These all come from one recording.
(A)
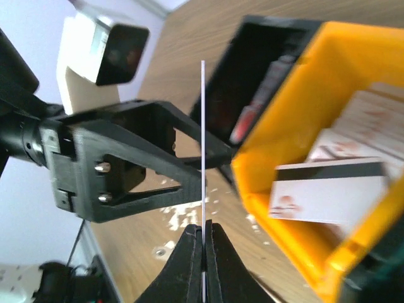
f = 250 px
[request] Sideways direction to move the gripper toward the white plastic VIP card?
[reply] right
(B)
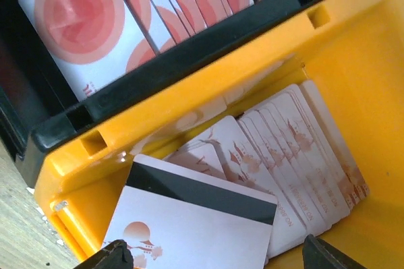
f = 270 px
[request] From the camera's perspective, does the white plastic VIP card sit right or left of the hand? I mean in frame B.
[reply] right
